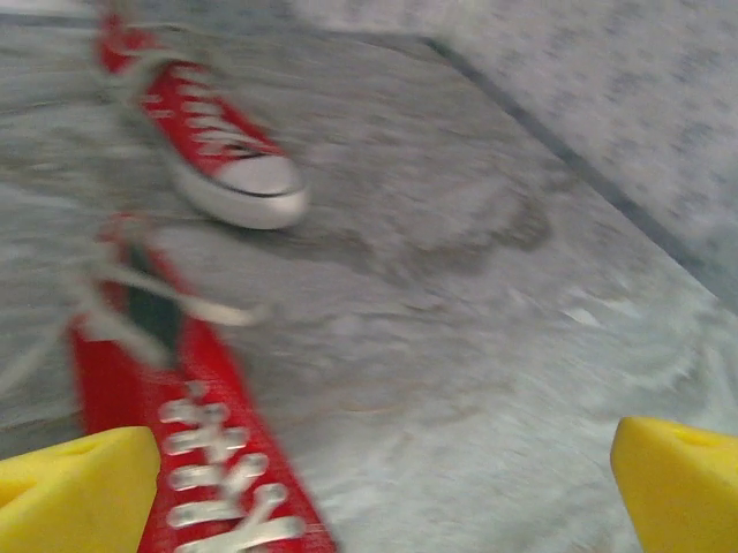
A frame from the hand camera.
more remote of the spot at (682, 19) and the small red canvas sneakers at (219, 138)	The spot at (682, 19).
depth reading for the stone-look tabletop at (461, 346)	35.2 cm.
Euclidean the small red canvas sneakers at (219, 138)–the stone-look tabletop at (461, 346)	24.6 cm.
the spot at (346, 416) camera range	28.2 cm.
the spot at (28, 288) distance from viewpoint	26.7 cm.
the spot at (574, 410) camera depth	34.6 cm.
